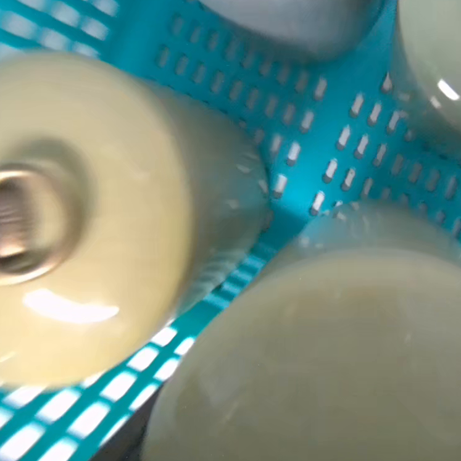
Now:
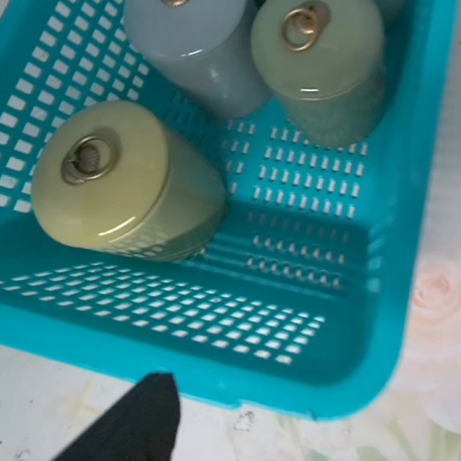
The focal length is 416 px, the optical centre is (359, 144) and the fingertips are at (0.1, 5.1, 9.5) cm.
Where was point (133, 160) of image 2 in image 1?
[118, 238]
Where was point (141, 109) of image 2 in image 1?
[130, 84]
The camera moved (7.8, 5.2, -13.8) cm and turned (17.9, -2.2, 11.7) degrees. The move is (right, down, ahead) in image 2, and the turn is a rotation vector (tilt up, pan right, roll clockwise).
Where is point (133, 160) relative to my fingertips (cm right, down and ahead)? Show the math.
Match in image 1: (118, 238)
Lens distortion: small
With the camera's turn undone = (118, 238) rotated by (-17.9, 2.2, -11.7) degrees = (145, 441)
Disparity in y = 441 - 160 = 281 px
Pixels from centre = 441 - 144 = 297 px
Depth = (focal length * move down - pixels from centre * move ahead) / disparity = (416 * 5.2 - 297 * (-13.8)) / 281 = (2163.2 - (-4098.6)) / 281 = 6261.8 / 281 = 22.3 cm
Right of the camera = (x - centre x) * depth / focal length = (133 - 359) * 22.3 / 416 = -12.1 cm
Down from the camera = (y - centre y) * depth / focal length = (160 - 144) * 22.3 / 416 = 0.9 cm
Offset = (right, down, depth) - fingertips = (-12.1, 0.9, 22.3) - (0.1, 5.1, 9.5) = (-12.2, -4.2, 12.8) cm
Between the fingers? no
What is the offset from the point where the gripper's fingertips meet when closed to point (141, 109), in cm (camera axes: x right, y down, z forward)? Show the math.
Match in image 1: (130, 84)
Lens distortion: small
With the camera's turn undone = (130, 84) rotated by (-17.9, 2.2, -11.7) degrees = (152, 261)
Disparity in y = 261 - 109 = 152 px
Pixels from centre = 261 - 144 = 117 px
Depth = (focal length * move down - pixels from centre * move ahead) / disparity = (416 * 5.2 - 117 * (-13.8)) / 152 = (2163.2 - (-1614.6)) / 152 = 3777.8 / 152 = 24.9 cm
Right of the camera = (x - centre x) * depth / focal length = (141 - 359) * 24.9 / 416 = -13.0 cm
Down from the camera = (y - centre y) * depth / focal length = (109 - 144) * 24.9 / 416 = -2.1 cm
Offset = (right, down, depth) - fingertips = (-13.0, -2.1, 24.9) - (0.1, 5.1, 9.5) = (-13.1, -7.2, 15.4) cm
Between the fingers? no
